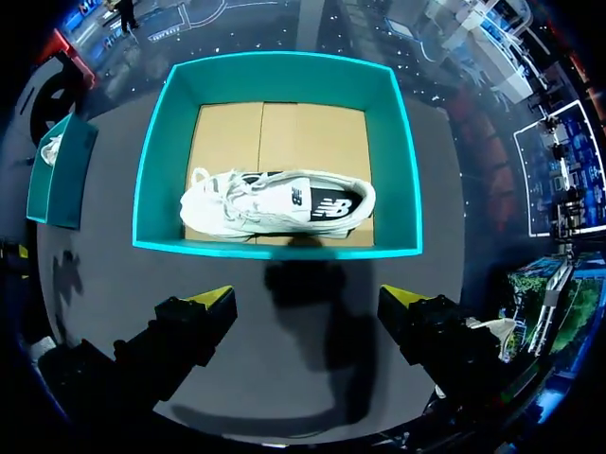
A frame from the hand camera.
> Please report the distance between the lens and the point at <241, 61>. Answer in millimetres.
About 234 mm.
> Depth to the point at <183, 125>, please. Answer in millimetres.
About 287 mm.
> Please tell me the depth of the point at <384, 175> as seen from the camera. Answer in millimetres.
About 312 mm.
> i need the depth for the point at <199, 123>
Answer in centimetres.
About 33.8 cm.
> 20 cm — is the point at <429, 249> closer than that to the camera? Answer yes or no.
No.
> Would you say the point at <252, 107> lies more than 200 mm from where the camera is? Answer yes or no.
Yes.
